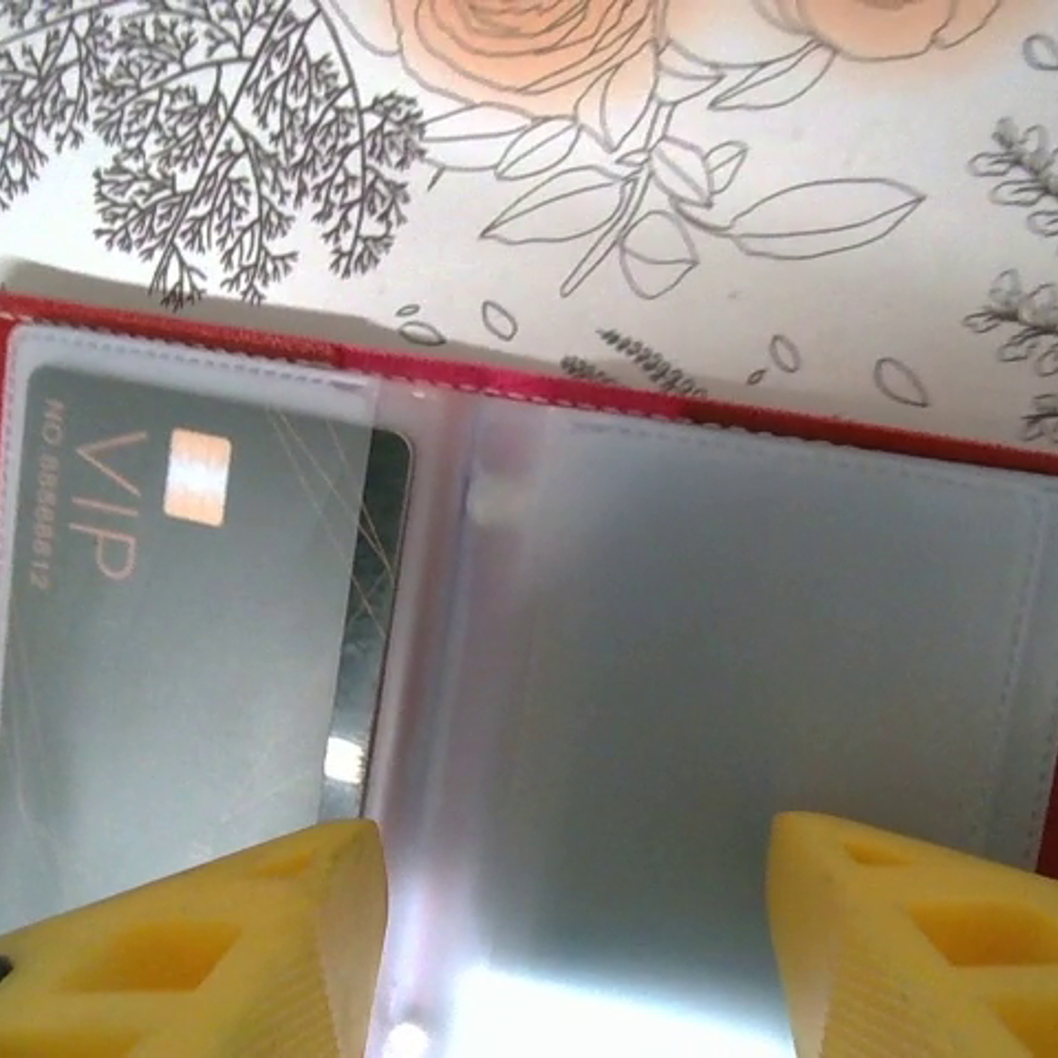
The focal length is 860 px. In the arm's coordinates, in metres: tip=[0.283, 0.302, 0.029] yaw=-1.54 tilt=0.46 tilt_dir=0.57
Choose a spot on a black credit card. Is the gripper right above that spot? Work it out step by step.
Black credit card: pixel (203, 552)
Spot straight below the gripper: (594, 825)
Gap right in the picture ≈ -0.049 m
Gap up in the picture ≈ 0.033 m
Picture right, in the arm's axes = (cos(yaw), sin(yaw)) = (cos(-1.54), sin(-1.54)) = (0.031, -1.000)
Picture up, in the arm's axes = (-sin(yaw), cos(yaw)) = (1.000, 0.031)
Move = gap right × picture right + gap up × picture up = -0.049 × (0.031, -1.000) + 0.033 × (1.000, 0.031) = (0.031, 0.050) m
Goal = tip + move = (0.283, 0.302) + (0.031, 0.050) = (0.314, 0.352) m
Distance to move = √(0.031² + 0.050²) = 0.059 m
Lined up (within 0.02 m)? 0.059 ≥ 0.02, so no
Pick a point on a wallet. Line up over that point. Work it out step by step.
Wallet: pixel (567, 629)
Spot straight below the gripper: (594, 825)
Gap right in the picture ≈ -0.002 m
Gap up in the picture ≈ 0.023 m
Picture right, in the arm's axes = (cos(yaw), sin(yaw)) = (cos(-1.54), sin(-1.54)) = (0.031, -1.000)
Picture up, in the arm's axes = (-sin(yaw), cos(yaw)) = (1.000, 0.031)
Move = gap right × picture right + gap up × picture up = -0.002 × (0.031, -1.000) + 0.023 × (1.000, 0.031) = (0.023, 0.003) m
Goal = tip + move = (0.283, 0.302) + (0.023, 0.003) = (0.306, 0.305) m
Distance to move = √(0.023² + 0.003²) = 0.023 m
Lined up to begin with (within 0.02 m)? 0.023 ≥ 0.02, so no
